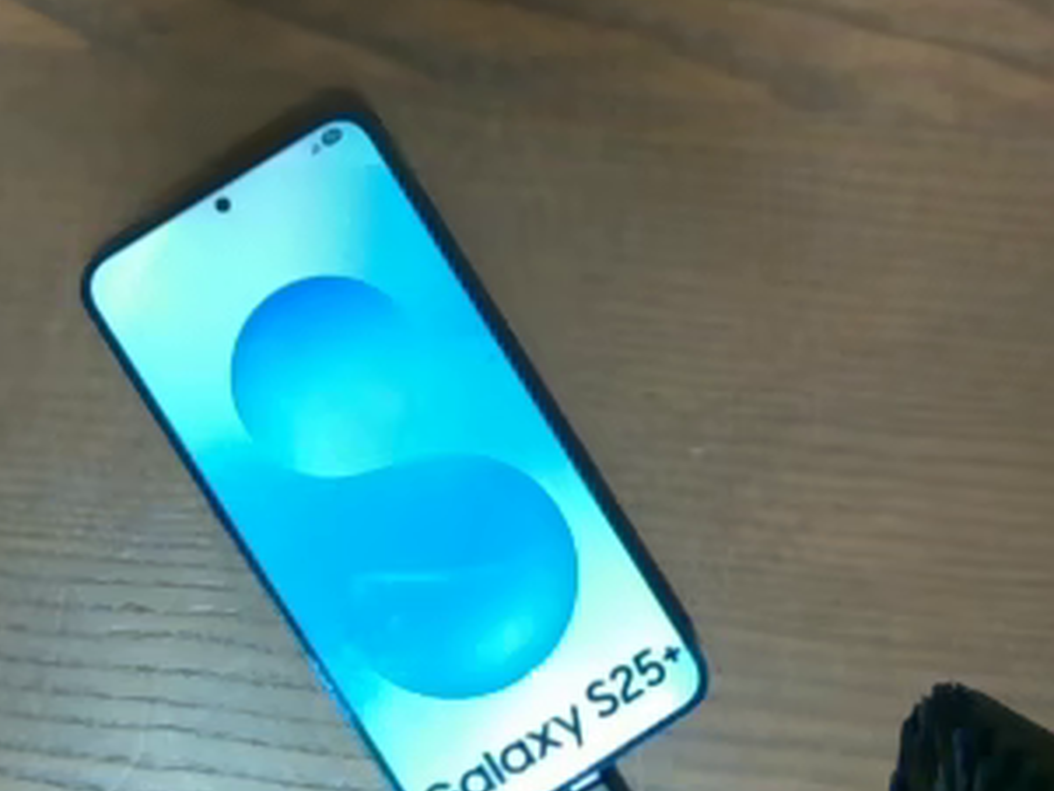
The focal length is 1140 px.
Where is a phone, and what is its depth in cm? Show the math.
Location: (309, 337)
Edges: (210, 178), (583, 775)
Apparent size = √((583 - 210)² + (775 - 178)²) = 704 px
Real size ≈ 15.6 cm
Depth = focal length × real size / apparent size = 1140 × 15.6 / 704 = 25.3 cm
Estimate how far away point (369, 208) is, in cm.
25.1
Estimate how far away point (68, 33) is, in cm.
25.7
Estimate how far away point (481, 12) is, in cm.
26.3
